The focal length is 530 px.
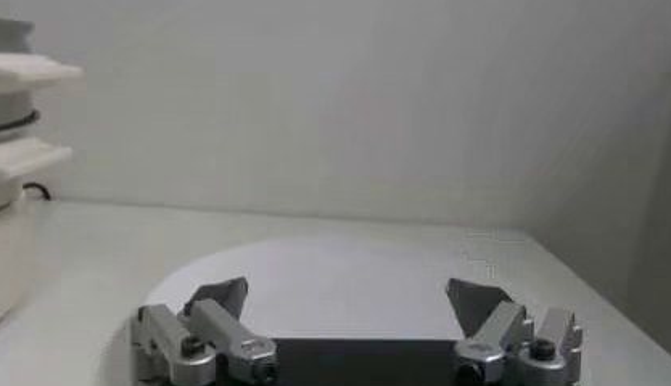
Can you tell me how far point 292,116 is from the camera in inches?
26.49

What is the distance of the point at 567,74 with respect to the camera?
673 millimetres

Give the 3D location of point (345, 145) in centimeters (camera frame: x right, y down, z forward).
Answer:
(1.2, -6.3, 68.6)

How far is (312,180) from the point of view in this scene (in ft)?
2.29

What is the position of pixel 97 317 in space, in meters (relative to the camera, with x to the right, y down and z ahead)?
(-0.186, 0.096, 0.410)

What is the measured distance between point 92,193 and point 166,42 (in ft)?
0.73

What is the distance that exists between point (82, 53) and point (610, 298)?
78.3 centimetres

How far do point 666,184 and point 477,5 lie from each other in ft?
1.17

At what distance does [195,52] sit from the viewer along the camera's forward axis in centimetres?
64.6

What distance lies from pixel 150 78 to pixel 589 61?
0.56 meters

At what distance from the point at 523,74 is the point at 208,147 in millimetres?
416

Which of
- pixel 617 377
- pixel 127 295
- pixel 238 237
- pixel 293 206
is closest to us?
pixel 617 377

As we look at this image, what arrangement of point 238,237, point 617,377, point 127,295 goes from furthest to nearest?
point 238,237, point 127,295, point 617,377

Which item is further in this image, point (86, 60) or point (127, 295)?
point (86, 60)

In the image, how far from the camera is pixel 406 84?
668mm

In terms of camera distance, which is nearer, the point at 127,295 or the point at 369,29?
the point at 127,295

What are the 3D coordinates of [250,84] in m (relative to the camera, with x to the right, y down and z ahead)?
(-0.109, -0.138, 0.660)

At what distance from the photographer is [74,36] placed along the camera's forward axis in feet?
2.08

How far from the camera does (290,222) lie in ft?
2.24

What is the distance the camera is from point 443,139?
68.9cm

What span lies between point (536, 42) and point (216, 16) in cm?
40.3

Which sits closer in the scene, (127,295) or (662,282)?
(127,295)

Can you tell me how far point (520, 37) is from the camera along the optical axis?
25.91 inches
